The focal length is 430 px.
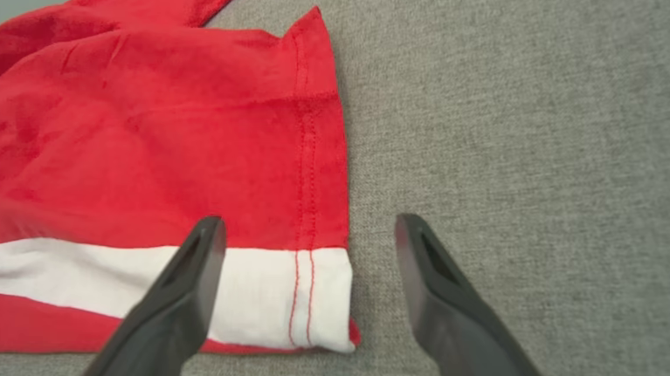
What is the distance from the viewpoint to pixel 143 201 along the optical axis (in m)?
0.17

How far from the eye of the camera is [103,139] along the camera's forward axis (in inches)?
7.69

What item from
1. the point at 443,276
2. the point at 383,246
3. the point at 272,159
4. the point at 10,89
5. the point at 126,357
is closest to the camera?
the point at 126,357

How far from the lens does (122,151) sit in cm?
18.8

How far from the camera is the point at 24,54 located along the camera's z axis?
0.802 ft

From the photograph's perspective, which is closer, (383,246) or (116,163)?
(383,246)

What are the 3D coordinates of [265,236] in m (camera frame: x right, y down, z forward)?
(-0.024, 0.017, 0.143)

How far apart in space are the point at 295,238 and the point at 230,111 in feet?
0.22

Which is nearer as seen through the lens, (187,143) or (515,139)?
(515,139)

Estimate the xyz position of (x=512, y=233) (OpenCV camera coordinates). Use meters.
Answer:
(0.050, 0.013, 0.127)

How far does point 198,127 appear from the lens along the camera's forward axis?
0.573ft

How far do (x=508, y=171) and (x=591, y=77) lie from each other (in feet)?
0.14

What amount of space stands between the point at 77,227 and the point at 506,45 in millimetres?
180

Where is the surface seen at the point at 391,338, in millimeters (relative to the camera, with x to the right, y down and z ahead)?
(16, 43, 124)

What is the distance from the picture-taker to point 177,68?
189 mm

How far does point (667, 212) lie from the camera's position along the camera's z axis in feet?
0.38

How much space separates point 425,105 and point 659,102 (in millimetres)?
68

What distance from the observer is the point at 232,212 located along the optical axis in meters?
0.15

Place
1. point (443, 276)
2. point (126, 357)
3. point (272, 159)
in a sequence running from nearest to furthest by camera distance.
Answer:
point (126, 357) → point (443, 276) → point (272, 159)

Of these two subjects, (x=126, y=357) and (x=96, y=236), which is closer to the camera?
(x=126, y=357)

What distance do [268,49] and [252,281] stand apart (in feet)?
0.35

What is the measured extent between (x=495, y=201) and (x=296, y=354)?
76mm

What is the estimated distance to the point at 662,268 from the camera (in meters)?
0.11
